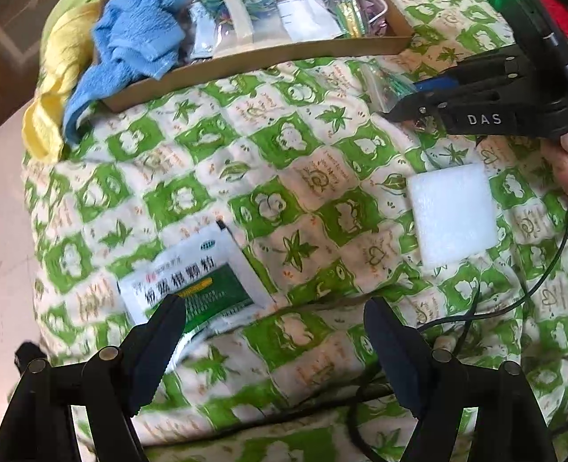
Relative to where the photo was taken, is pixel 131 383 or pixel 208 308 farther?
pixel 208 308

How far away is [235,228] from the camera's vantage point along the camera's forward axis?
183 mm

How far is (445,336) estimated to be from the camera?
0.18 meters

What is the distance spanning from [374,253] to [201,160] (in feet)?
0.47

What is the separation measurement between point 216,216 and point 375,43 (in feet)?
0.73

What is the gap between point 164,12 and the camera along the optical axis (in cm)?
15.4

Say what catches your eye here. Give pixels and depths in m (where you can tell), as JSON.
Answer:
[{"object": "green-and-white medicine sachet", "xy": [193, 283], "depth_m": 0.164}, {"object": "bag", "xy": [389, 85]}, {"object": "white foam square", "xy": [451, 219], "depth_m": 0.176}, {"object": "yellow cloth", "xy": [55, 83]}]

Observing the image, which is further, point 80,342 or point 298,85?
point 298,85

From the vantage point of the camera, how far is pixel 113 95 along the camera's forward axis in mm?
170

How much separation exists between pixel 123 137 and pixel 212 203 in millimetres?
101

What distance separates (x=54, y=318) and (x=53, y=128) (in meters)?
0.16

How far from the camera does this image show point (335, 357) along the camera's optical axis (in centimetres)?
14.7

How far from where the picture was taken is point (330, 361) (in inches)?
5.75

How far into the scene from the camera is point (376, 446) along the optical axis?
10.6cm

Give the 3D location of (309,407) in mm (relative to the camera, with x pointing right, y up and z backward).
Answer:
(16, -107, -142)

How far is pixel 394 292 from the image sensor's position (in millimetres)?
182

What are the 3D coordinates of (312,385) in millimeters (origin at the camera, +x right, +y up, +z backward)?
(17, -90, -142)

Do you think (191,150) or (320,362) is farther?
(191,150)
